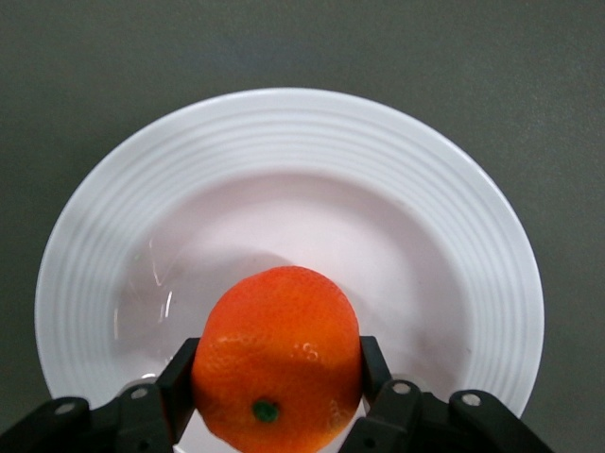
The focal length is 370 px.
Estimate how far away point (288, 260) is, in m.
0.177
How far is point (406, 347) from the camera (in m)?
0.181
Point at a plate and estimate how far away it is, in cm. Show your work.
Pixel: (453, 217)
Endpoints: (47, 244), (533, 254)
Span in the image = sqrt((533 - 47)**2 + (254 - 244)**2) = 486 px
Real span ~ 19.8 cm
Depth = focal length * real span / span in the image = 370 * 19.8 / 486 = 15.1 cm
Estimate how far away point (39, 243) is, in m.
0.186
